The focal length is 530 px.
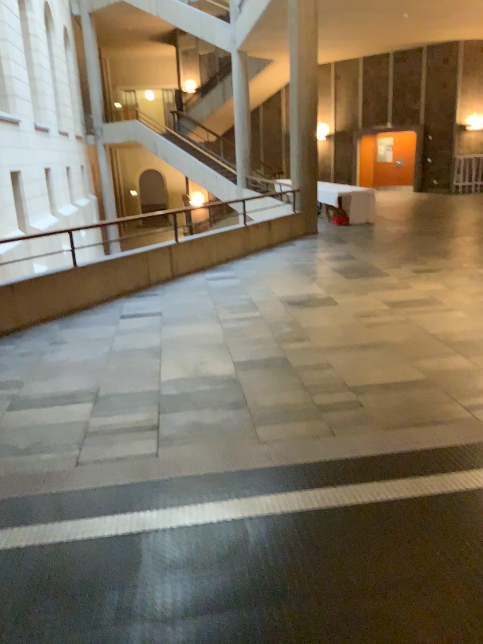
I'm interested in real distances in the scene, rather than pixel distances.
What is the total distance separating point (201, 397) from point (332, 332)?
1630mm

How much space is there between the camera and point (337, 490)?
2.60 meters

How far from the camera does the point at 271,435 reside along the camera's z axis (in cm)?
320

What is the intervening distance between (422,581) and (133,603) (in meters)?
1.07

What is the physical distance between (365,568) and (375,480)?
0.64 meters

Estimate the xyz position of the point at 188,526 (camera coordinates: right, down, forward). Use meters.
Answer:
(-0.23, 0.95, 2.40)

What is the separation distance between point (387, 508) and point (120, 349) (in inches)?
115

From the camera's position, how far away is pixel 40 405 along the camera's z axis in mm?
3752

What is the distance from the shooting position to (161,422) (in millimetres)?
3424

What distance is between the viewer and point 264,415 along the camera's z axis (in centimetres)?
346

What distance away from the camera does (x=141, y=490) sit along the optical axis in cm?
271

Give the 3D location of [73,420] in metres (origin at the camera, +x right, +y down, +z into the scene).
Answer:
(-1.10, 0.69, 3.52)

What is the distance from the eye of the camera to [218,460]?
9.67ft

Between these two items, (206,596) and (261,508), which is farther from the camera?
(261,508)

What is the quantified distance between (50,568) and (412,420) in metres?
2.18

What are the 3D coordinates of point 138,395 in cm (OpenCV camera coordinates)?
(-73, 58, 384)

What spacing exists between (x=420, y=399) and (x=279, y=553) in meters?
1.77

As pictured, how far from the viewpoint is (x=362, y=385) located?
12.6ft

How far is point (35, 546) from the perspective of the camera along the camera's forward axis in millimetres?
2326
